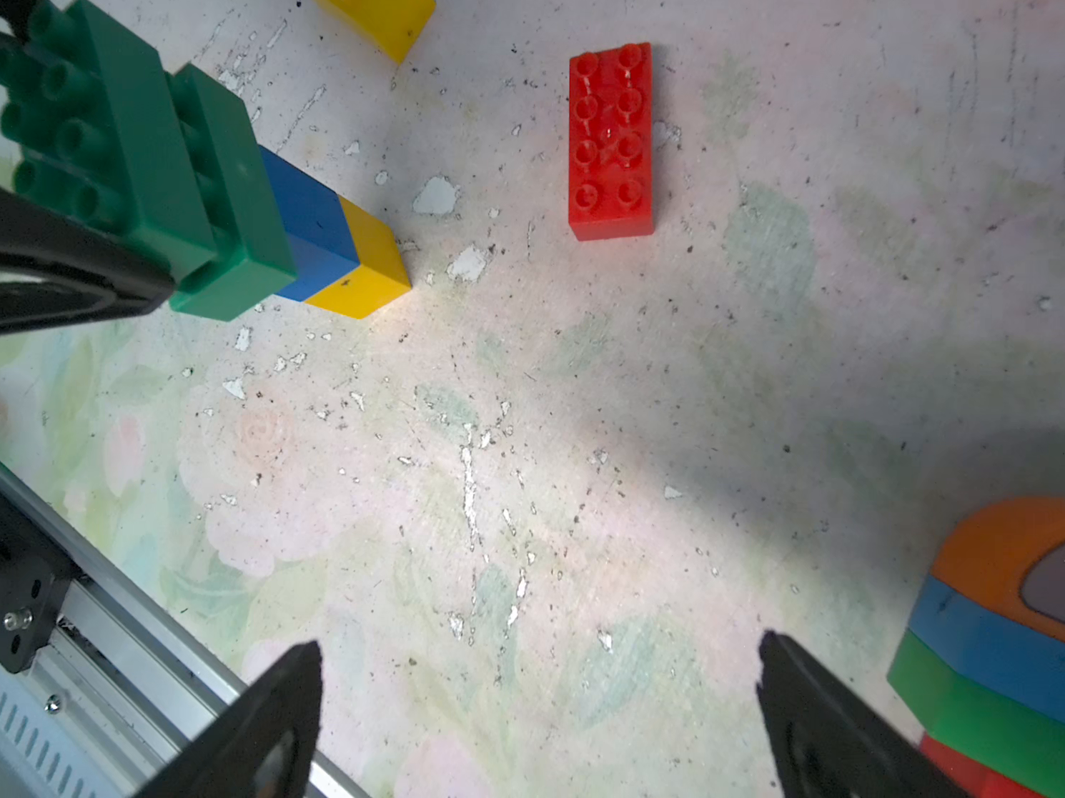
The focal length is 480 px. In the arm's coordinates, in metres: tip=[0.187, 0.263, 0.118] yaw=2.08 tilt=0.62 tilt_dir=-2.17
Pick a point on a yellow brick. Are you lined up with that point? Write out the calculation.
Yellow brick: pixel (377, 281)
Spot straight below the gripper: (610, 539)
Offset right in the image ≈ -0.096 m
Offset up in the image ≈ 0.101 m
Image right, in the arm's axes = (cos(yaw), sin(yaw)) = (cos(2.08), sin(2.08)) = (-0.487, 0.873)
Image up, in the arm's axes = (-sin(yaw), cos(yaw)) = (-0.873, -0.487)
Move = offset right × image right + offset up × image up = -0.096 × (-0.487, 0.873) + 0.101 × (-0.873, -0.487) = (-0.041, -0.133) m
New position = tip + move = (0.187, 0.263) + (-0.041, -0.133) = (0.146, 0.130) m
Length of the move = √((-0.041)² + (-0.133)²) = 0.139 m
Lined up (within 0.02 m)? 0.139 ≥ 0.02, so no
